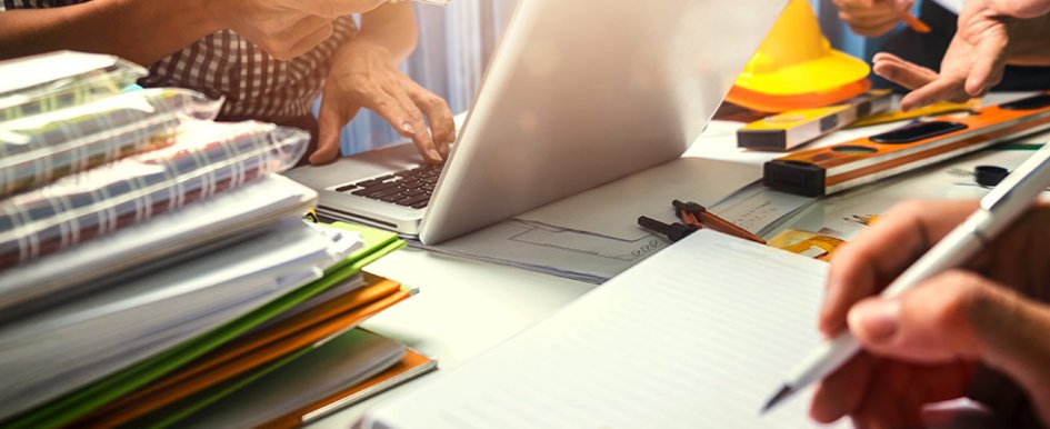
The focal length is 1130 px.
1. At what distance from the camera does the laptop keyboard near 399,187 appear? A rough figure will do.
112cm.
